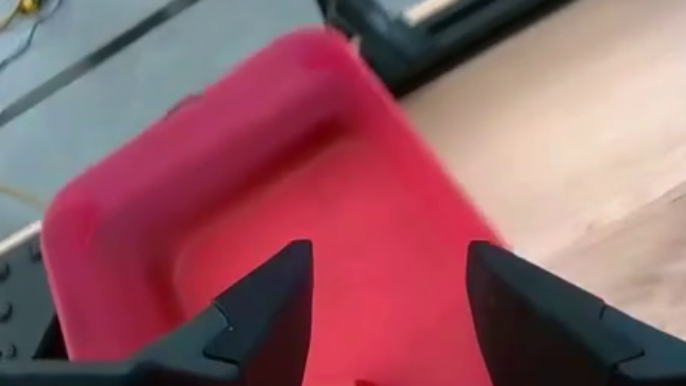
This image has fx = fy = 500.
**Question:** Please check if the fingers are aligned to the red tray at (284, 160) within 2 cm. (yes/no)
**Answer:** no

